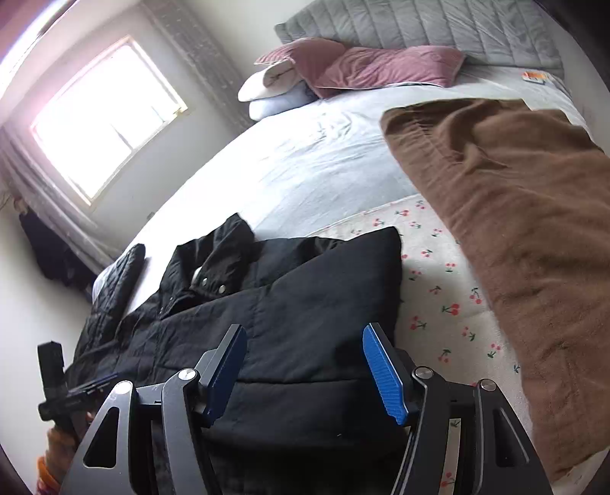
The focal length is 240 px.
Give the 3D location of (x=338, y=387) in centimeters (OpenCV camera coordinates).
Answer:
(2.2, 8.2, 14.6)

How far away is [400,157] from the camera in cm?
30.2

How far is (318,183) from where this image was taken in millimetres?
422

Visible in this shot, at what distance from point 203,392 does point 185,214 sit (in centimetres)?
85.2

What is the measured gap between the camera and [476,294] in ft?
0.579

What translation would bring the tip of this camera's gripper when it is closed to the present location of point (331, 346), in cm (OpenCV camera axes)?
(1.7, 2.2, 3.8)

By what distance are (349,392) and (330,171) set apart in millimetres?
400

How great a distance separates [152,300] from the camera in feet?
1.385

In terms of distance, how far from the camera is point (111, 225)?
64.04 inches

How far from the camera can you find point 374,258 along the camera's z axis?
20.2cm

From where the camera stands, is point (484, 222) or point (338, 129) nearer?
point (484, 222)

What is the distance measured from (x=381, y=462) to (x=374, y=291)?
0.135m

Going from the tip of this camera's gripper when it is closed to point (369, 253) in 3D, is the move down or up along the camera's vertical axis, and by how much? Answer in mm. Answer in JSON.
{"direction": "up", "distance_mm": 49}

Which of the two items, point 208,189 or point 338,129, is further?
point 208,189

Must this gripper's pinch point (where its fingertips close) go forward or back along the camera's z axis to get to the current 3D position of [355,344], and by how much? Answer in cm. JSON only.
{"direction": "forward", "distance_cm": 3.1}

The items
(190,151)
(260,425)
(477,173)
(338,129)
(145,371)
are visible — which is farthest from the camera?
(190,151)

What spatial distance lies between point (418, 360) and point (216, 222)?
1.753 ft

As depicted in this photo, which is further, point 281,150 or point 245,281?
point 281,150

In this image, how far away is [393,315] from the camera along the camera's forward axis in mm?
172

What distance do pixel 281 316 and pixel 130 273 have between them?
0.714 meters

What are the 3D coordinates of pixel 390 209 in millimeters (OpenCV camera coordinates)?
(112, -77, 294)

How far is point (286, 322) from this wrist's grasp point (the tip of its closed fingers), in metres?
0.082

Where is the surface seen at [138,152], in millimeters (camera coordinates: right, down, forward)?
(-1556, -1069, 1581)

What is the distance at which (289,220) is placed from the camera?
1.271 feet

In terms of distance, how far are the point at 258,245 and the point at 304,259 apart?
0.103 m

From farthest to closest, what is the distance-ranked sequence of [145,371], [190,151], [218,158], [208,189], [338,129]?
[190,151] → [218,158] → [208,189] → [338,129] → [145,371]

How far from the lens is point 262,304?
0.773 feet
